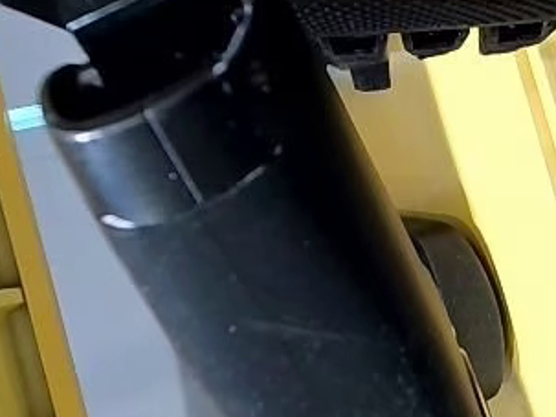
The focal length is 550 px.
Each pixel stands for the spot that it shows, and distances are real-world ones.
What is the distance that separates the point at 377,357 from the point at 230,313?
0.02 meters

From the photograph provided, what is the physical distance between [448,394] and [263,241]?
34mm

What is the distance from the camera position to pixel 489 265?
35.0cm

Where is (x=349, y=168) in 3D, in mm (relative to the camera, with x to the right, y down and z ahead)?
(8, -5, 62)

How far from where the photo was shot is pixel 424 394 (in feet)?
0.23

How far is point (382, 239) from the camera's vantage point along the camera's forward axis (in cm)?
6.5

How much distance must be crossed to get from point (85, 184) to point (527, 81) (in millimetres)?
251

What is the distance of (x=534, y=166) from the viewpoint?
0.27 meters

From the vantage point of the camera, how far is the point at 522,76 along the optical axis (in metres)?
0.26

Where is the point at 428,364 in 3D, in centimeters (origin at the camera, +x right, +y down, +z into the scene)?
(1.9, 2.0, 6.9)

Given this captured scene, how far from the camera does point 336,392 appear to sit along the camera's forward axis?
68mm

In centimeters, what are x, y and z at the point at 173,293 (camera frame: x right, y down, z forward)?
(-1.1, 0.9, 6.4)

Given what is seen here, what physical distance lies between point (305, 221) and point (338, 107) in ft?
0.05

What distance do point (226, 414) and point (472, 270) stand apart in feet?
1.02

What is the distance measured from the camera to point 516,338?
33.7cm

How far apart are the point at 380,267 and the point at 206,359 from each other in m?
0.02

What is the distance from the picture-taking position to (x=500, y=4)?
67mm

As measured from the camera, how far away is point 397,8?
68 millimetres
